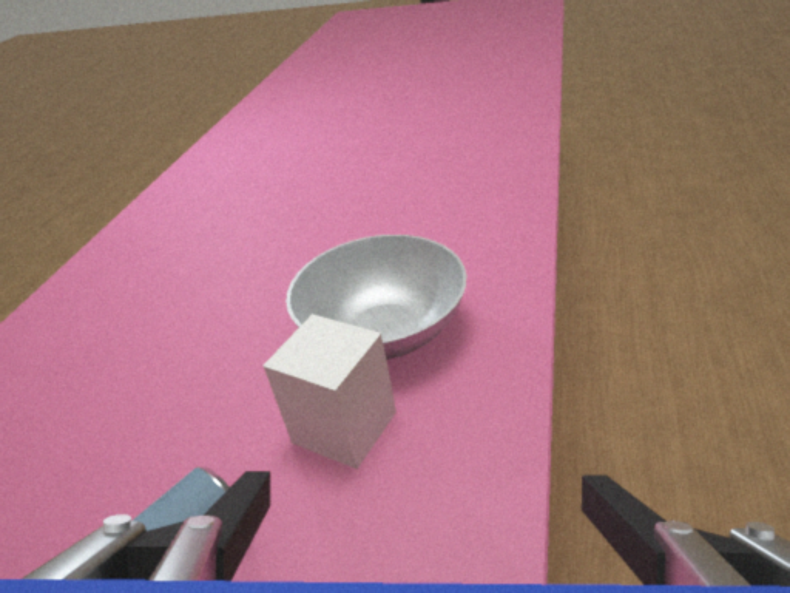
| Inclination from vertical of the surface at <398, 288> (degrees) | 52 deg |
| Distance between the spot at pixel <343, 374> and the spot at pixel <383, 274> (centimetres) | 21.0 cm |
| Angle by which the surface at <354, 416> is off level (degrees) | 90 deg |
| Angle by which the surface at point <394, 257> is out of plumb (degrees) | 29 deg |
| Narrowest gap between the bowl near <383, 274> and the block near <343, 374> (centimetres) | 0.5 cm |
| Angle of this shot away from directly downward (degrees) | 53 deg |
